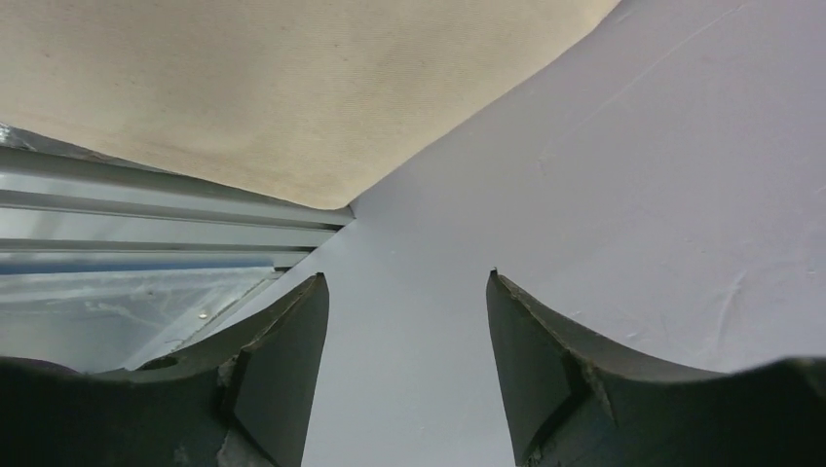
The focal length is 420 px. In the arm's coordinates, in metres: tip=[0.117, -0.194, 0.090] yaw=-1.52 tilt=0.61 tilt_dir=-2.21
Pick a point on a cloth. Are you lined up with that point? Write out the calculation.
Cloth: at (274, 97)
Spot straight below the gripper: (310, 106)
Error right in the image ≈ -0.011 m
Error up in the image ≈ 0.013 m
Image right, in the arm's axes = (cos(yaw), sin(yaw)) = (cos(-1.52), sin(-1.52)) = (0.051, -0.999)
Image up, in the arm's axes = (-sin(yaw), cos(yaw)) = (0.999, 0.051)
Move = error right * image right + error up * image up = -0.011 * (0.051, -0.999) + 0.013 * (0.999, 0.051) = (0.012, 0.012) m
Goal = tip + move = (0.117, -0.194) + (0.012, 0.012) = (0.129, -0.182) m
Length of the move = sqrt(0.012^2 + 0.012^2) = 0.017 m
Lined up (within 0.02 m)? 0.017 < 0.02, so yes
